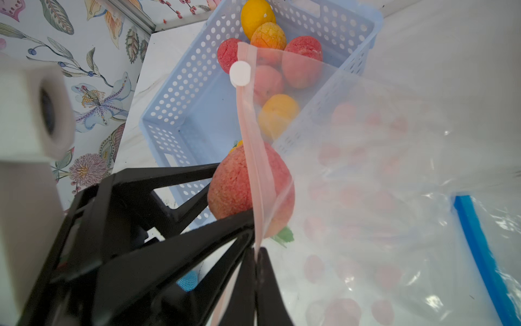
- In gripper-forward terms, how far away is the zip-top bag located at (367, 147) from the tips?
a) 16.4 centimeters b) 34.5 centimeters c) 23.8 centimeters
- a) 16.4 centimeters
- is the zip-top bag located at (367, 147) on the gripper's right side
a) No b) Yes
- b) Yes
